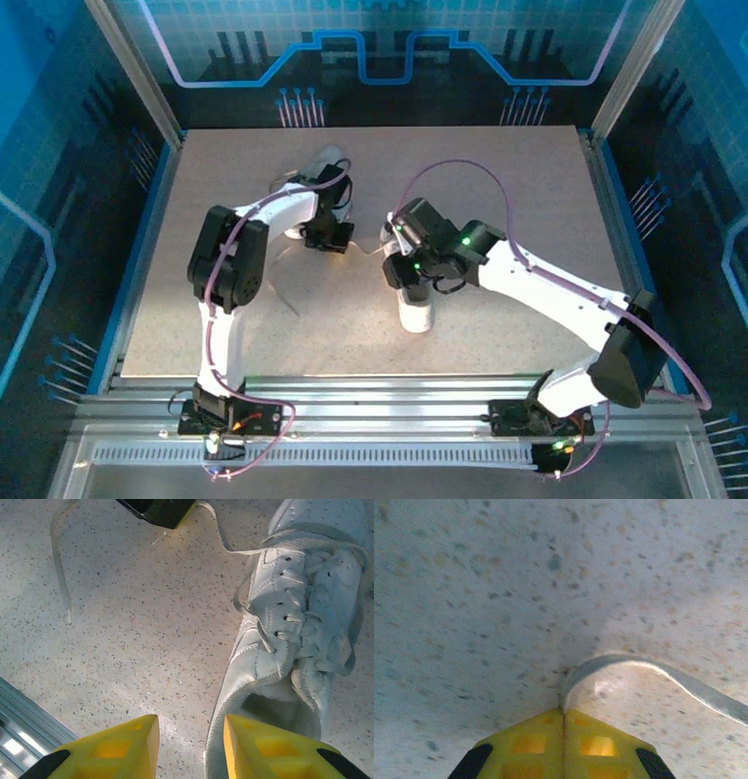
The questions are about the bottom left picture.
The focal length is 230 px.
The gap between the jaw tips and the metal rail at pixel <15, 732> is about 333 millimeters.
